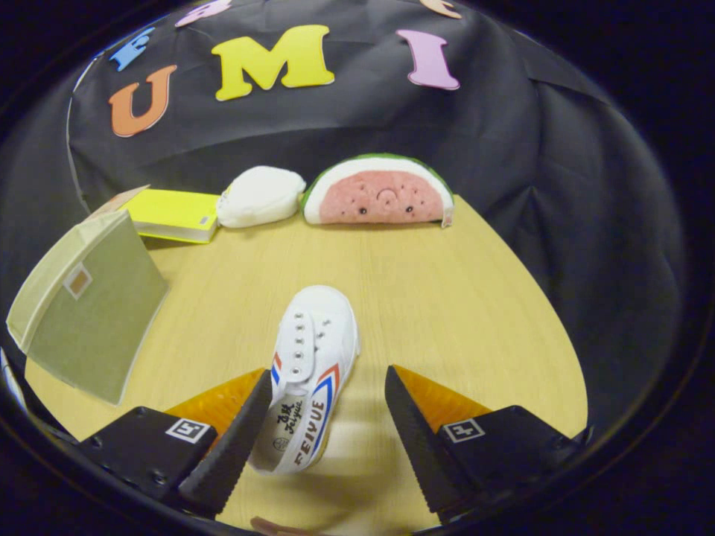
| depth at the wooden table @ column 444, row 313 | 30 cm |
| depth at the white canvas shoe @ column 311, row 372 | 17 cm |
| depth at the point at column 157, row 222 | 36 cm |
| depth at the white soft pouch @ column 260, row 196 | 41 cm |
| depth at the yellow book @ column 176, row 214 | 40 cm |
